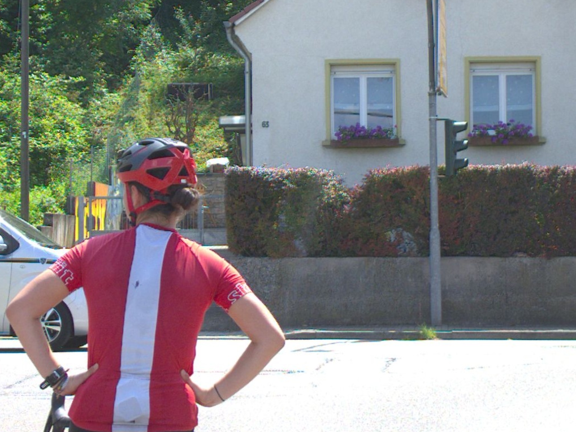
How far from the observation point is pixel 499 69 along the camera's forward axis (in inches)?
1413

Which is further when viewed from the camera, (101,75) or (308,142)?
(101,75)

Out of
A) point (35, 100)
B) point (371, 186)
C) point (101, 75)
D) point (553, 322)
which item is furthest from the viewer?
point (101, 75)

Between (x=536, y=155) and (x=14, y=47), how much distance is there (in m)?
24.4

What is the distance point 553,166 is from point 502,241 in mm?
1403

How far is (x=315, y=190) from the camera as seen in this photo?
3044cm

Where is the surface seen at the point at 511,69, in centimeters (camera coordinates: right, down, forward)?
(412, -268, 3589)

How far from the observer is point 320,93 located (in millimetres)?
35837

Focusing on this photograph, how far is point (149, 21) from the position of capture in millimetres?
56038

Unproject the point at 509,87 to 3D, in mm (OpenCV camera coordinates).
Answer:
(4113, -2360, 36277)

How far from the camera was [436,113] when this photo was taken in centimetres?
3575

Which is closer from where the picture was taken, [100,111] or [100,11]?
[100,111]

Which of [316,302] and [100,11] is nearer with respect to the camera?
[316,302]

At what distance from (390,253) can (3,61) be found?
2106 cm

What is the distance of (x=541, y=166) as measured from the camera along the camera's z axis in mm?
30284

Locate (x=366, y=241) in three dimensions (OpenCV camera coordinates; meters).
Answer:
(1.22, 0.40, 30.46)

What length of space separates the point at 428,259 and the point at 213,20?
36.2 m

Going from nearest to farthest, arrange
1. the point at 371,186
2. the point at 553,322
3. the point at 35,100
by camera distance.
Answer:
1. the point at 553,322
2. the point at 371,186
3. the point at 35,100

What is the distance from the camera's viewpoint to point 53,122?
48.1 metres

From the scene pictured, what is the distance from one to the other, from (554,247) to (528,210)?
0.72m

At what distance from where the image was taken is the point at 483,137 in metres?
35.7

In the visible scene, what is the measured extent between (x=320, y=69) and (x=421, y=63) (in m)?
1.87

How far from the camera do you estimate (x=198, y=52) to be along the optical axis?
61755 mm
